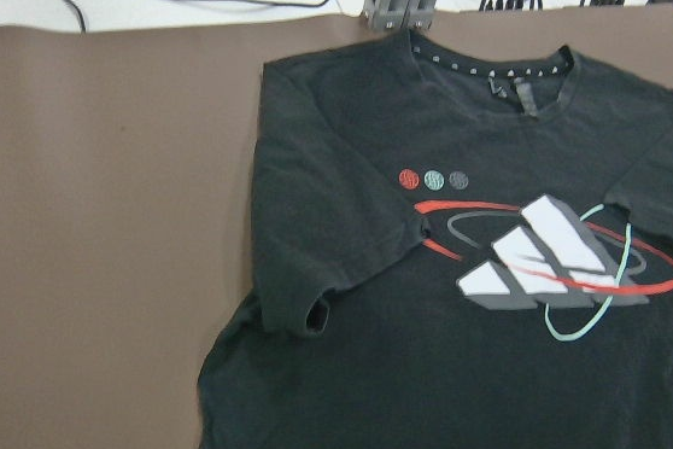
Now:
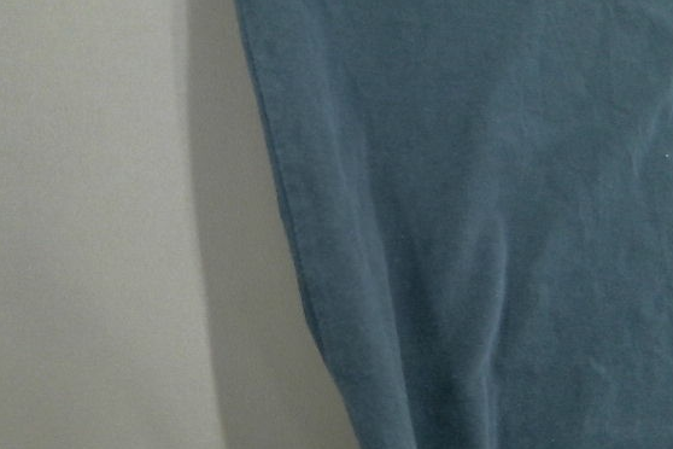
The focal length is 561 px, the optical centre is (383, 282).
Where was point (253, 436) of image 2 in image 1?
out of view
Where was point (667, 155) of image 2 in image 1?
out of view
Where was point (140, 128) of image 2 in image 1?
out of view
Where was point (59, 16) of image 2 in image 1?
out of view
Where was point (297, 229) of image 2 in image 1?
out of view
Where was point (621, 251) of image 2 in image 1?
out of view
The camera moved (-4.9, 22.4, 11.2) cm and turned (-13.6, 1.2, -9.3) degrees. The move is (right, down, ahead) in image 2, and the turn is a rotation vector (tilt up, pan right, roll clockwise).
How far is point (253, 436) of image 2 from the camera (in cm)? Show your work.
Match in image 1: out of view, so can't triangulate
Depth ~ 19.4 cm
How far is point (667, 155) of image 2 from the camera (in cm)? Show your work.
Match in image 1: out of view, so can't triangulate
Depth ~ 27.3 cm
